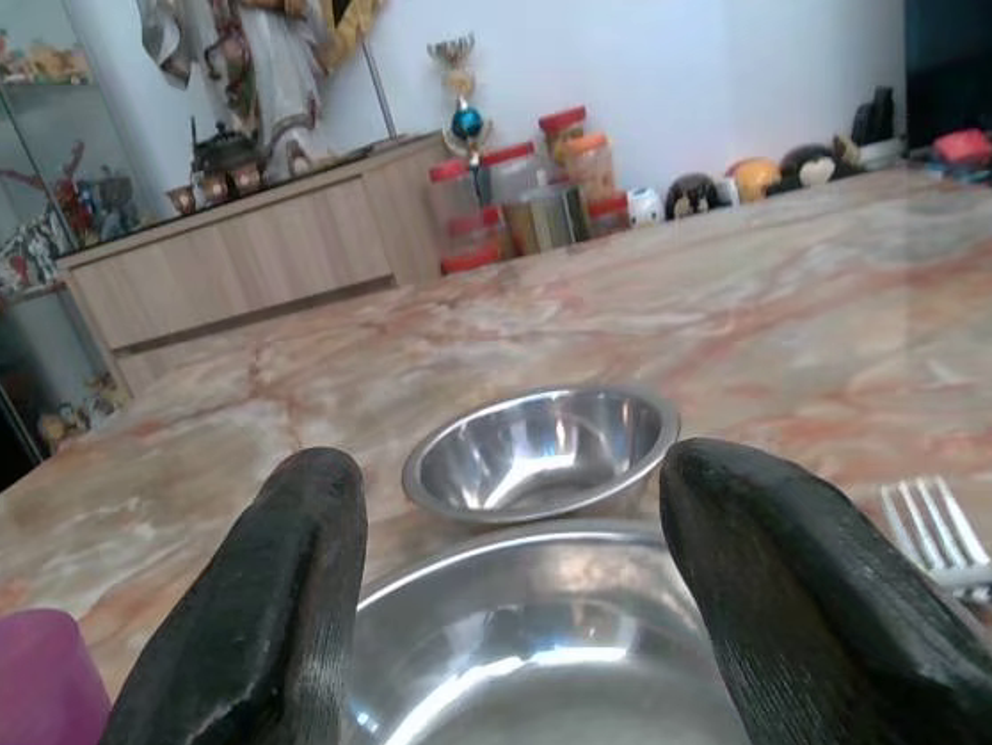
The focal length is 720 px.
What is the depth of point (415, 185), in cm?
124.8
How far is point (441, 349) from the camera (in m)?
0.661
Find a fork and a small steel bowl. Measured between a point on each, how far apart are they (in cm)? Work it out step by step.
Fork: at (937, 530), depth ≈ 26.1 cm
Small steel bowl: at (543, 448), depth ≈ 36.1 cm
Gap in the image plane ≈ 13.4 cm
Depth gap = 36.1 - 26.1 = 10.0 cm
Straight-line distance = √(gap in the image plane² + depth gap²) = √(13.4² + 10.0²) = 16.7 cm
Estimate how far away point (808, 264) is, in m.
0.588
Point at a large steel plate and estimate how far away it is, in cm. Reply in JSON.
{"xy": [584, 692], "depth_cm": 23.7}
